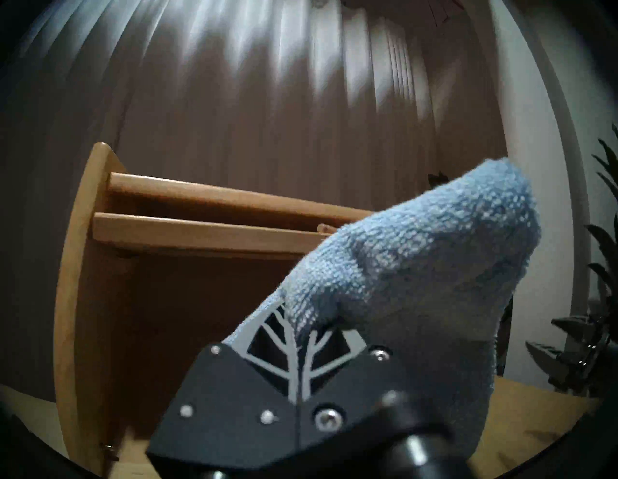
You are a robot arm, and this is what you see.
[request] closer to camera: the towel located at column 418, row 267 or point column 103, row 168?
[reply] the towel located at column 418, row 267
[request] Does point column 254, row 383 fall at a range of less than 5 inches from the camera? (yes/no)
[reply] yes
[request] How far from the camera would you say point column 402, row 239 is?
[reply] 3.6 inches
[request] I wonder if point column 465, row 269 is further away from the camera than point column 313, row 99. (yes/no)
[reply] no
